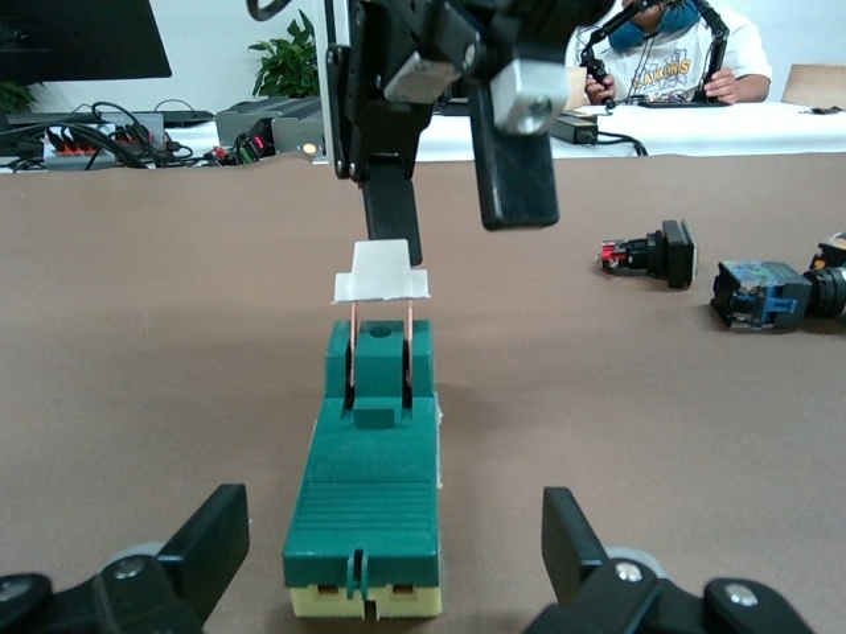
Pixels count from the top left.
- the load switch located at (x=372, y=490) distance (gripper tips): 0.014 metres
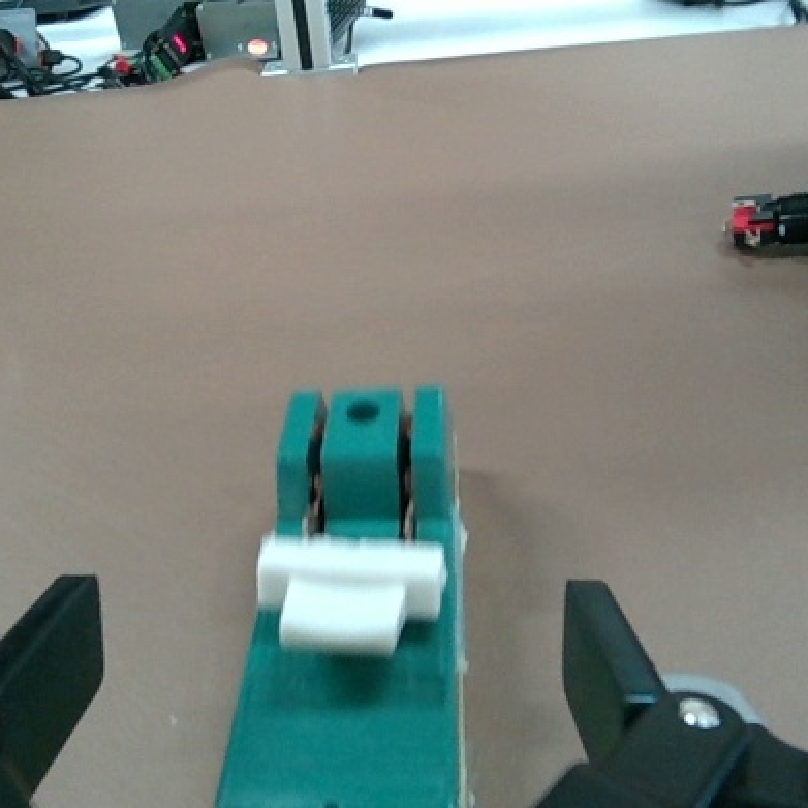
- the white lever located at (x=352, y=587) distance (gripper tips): 0.009 metres
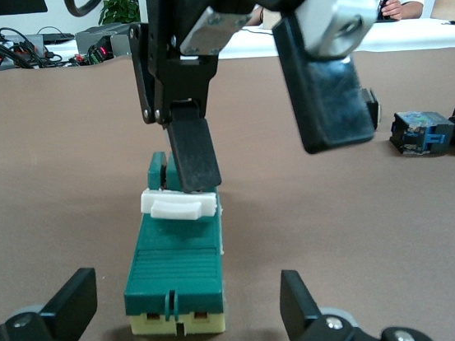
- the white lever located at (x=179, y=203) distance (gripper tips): 0.044 metres
